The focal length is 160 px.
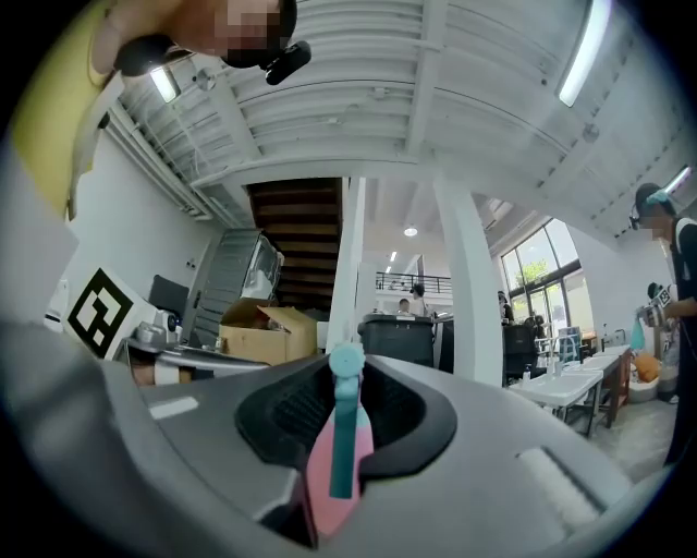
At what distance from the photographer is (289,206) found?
6.380ft

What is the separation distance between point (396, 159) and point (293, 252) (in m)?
1.720

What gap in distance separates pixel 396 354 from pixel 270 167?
2016 millimetres

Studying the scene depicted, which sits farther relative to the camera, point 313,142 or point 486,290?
point 313,142

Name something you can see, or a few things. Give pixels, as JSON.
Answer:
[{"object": "bottle", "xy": [337, 447]}]

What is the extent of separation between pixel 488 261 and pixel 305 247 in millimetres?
2040

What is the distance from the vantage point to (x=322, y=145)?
136.0 centimetres

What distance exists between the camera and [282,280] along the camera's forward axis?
99.54 inches

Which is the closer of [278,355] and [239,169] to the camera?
[278,355]

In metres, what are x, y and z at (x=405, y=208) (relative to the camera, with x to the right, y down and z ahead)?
(1.887, -2.332, 5.315)

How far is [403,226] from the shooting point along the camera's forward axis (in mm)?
5961

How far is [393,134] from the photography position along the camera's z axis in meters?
1.228

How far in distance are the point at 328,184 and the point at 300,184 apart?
0.350 metres

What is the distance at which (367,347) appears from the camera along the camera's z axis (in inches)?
42.61

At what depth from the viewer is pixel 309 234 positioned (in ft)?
6.874

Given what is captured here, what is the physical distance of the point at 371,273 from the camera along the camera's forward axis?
229.4cm

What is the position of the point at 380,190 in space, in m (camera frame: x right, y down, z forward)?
(0.930, -2.710, 4.811)
